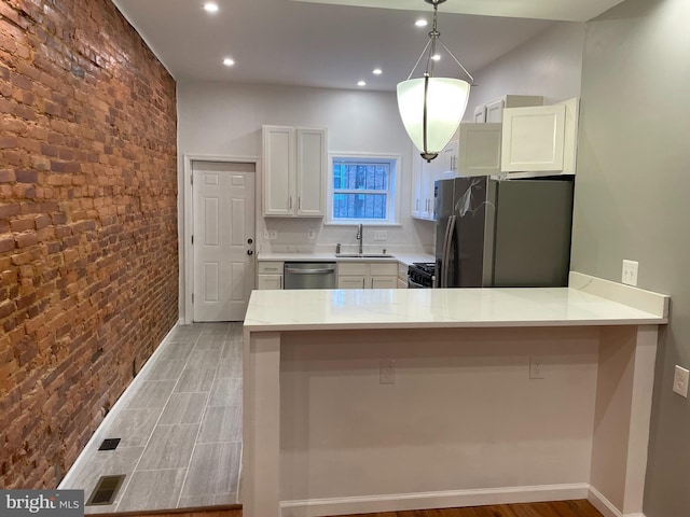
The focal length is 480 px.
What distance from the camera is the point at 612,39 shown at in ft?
8.13

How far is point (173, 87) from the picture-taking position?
524 centimetres

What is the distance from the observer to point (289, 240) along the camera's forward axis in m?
5.79

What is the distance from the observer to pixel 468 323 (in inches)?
81.4

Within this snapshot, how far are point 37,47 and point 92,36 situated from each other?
2.58ft

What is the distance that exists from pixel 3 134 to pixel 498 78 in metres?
3.82

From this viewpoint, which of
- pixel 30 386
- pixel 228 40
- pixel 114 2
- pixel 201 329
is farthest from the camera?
pixel 201 329

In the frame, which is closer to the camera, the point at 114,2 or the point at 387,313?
the point at 387,313

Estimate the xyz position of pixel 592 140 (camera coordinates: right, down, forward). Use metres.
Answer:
(1.39, -0.66, 2.67)

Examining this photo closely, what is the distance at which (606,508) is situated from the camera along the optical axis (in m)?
2.38

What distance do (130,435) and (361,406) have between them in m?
1.69

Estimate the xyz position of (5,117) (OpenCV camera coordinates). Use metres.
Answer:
(-1.37, -0.57, 1.92)

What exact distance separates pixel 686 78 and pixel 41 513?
3370 mm

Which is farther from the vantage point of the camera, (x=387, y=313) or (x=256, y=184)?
(x=256, y=184)

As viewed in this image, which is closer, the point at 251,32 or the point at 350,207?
the point at 251,32

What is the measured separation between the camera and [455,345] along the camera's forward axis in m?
2.37

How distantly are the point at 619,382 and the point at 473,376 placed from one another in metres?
0.69

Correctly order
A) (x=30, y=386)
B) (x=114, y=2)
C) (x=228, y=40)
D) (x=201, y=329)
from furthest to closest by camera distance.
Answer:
1. (x=201, y=329)
2. (x=228, y=40)
3. (x=114, y=2)
4. (x=30, y=386)

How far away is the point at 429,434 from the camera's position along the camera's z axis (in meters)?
2.40

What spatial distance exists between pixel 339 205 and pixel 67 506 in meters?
4.34

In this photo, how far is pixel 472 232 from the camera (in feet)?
9.80

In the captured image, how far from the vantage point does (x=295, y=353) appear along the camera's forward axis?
225 centimetres

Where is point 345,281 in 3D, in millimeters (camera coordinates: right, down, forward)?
(6, 260, 5344)
